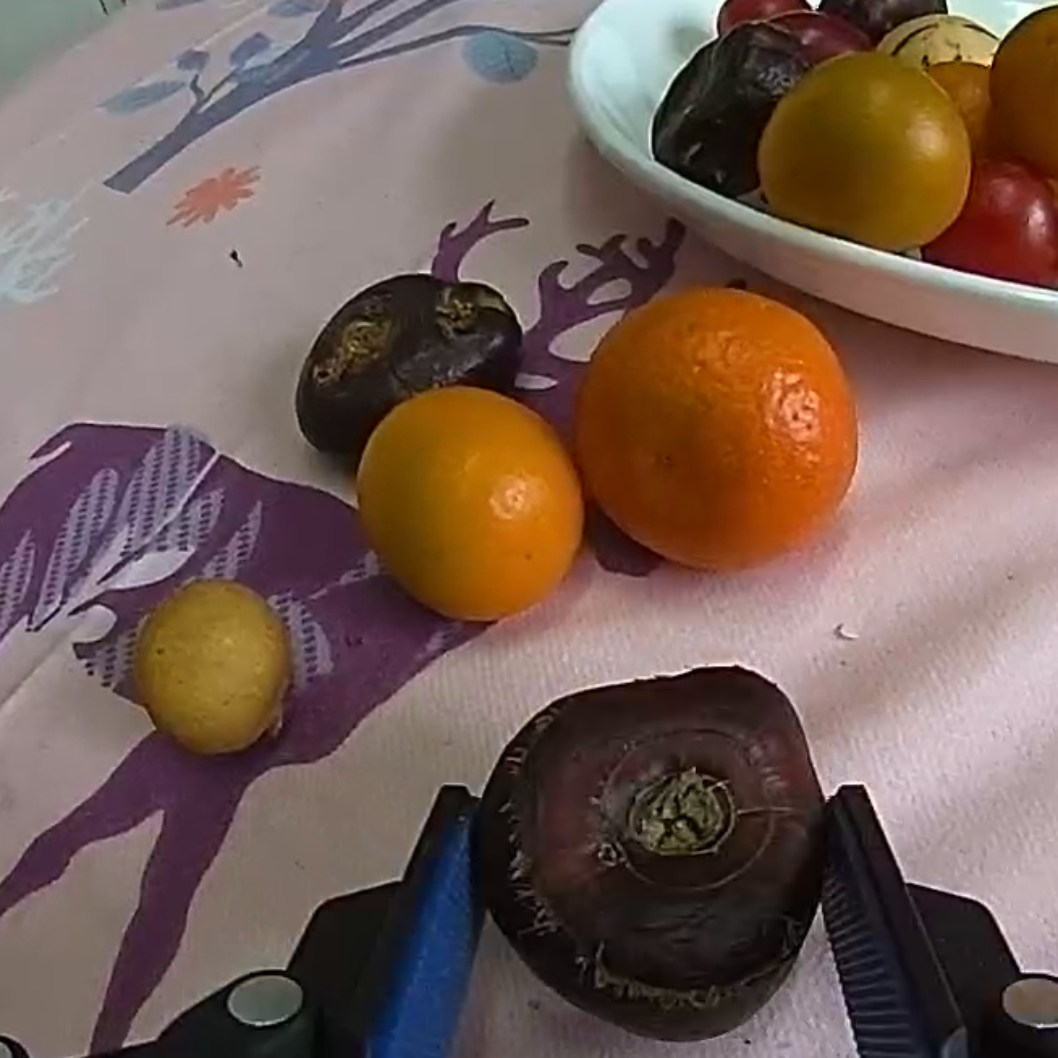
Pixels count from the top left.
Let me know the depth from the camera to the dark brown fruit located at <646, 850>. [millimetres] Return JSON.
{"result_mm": 106}
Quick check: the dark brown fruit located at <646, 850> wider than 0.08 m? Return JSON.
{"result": false}
